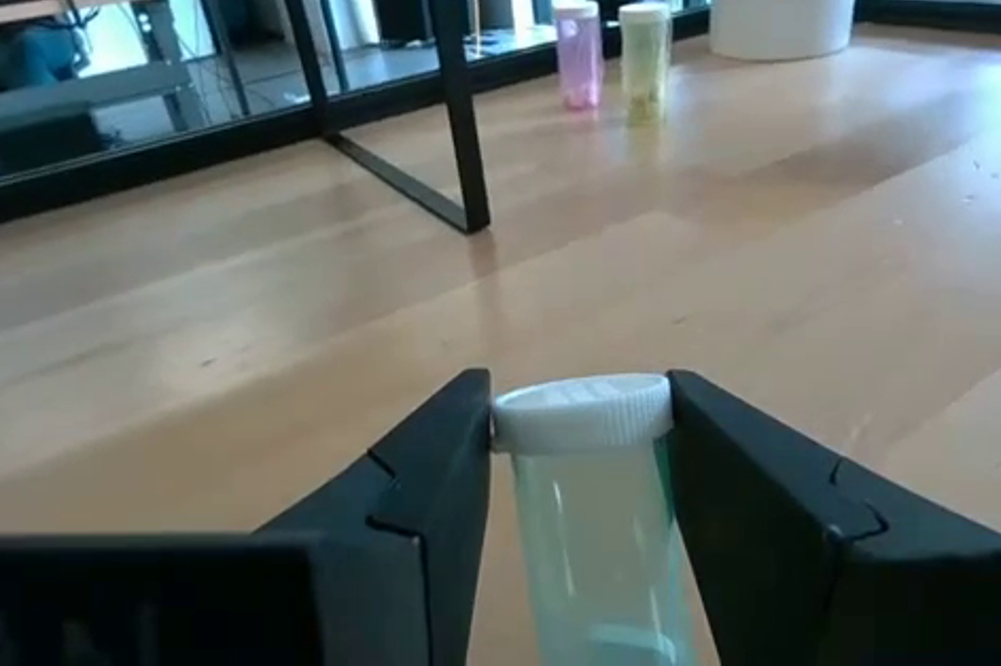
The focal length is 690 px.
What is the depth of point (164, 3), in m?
3.157
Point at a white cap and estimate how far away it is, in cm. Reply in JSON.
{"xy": [592, 412], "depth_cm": 9.2}
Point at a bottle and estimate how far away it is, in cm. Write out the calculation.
Position in the image: (577, 18)
Opposite edges: (576, 5), (584, 109)
Span in pixels = sqrt((584 - 576)^2 + (109 - 5)^2) = 104 px
Real span ≈ 6.1 cm
Distance = focal length * real span / span in pixels = 690 * 6.1 / 104 = 40.5 cm
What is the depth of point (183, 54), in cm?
322.2
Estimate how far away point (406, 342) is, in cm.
22.6
